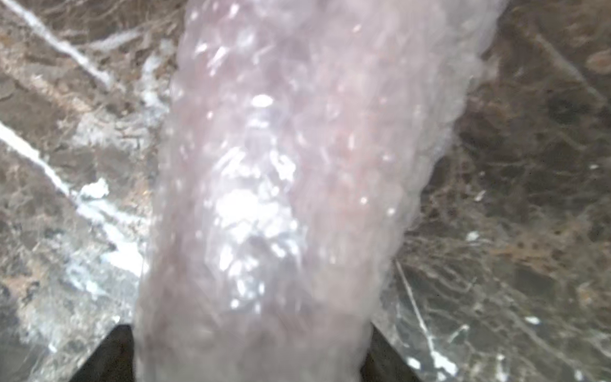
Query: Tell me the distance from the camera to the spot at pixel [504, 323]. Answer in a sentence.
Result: Seen from the camera, the spot at pixel [504, 323] lies at a depth of 15 centimetres.
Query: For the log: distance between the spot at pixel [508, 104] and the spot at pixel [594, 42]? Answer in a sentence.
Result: From the spot at pixel [508, 104] to the spot at pixel [594, 42] it is 3 centimetres.
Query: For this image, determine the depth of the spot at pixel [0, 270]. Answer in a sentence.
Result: In camera coordinates, the spot at pixel [0, 270] has a depth of 13 centimetres.
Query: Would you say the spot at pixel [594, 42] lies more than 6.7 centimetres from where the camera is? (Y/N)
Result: Y
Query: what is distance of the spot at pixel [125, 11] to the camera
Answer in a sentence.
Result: In camera coordinates, the spot at pixel [125, 11] has a depth of 12 centimetres.
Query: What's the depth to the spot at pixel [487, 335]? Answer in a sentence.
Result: The spot at pixel [487, 335] appears at a camera distance of 15 centimetres.
